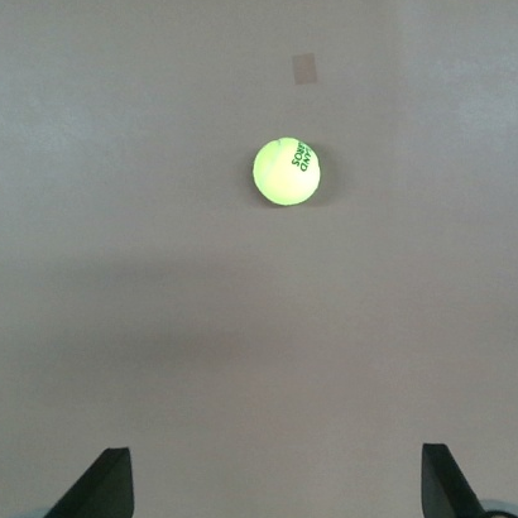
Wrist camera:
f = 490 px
tool tip to the yellow-green tennis ball: 364 millimeters
